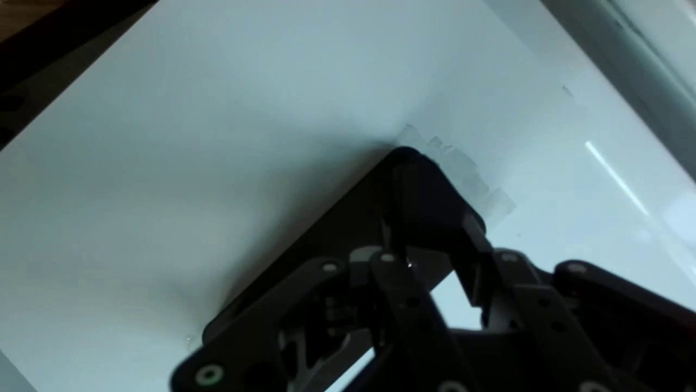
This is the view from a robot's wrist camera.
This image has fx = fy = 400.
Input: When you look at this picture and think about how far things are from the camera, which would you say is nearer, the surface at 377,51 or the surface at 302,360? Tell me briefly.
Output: I'd say the surface at 302,360.
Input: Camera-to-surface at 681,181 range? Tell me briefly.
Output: The surface at 681,181 sits about 26 cm away.
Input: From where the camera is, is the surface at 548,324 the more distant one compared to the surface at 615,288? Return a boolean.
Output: False
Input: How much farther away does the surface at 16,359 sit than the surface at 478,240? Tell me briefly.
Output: 9 cm farther.
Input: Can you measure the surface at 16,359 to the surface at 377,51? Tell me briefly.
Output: Looks like 27 cm.
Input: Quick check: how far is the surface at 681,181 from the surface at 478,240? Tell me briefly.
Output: roughly 21 cm
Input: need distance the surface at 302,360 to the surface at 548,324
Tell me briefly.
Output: I get 6 cm.
